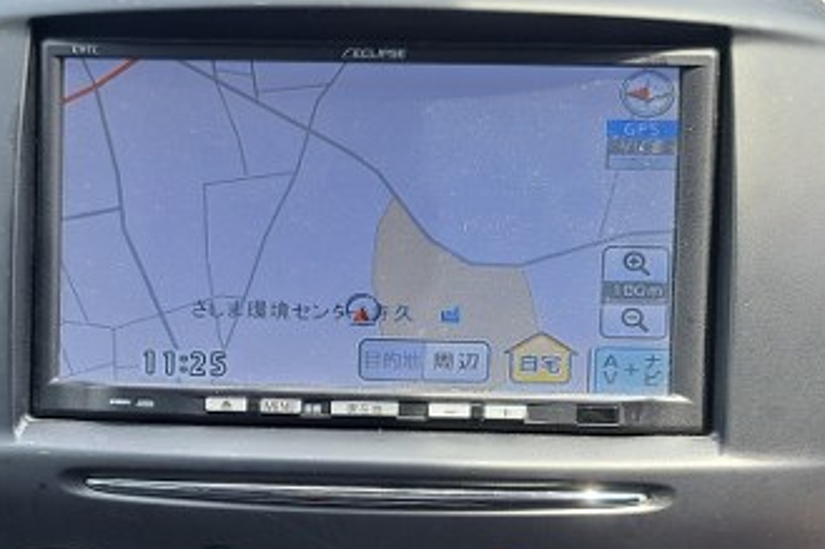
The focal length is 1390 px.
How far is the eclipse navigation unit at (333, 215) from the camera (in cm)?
35.9
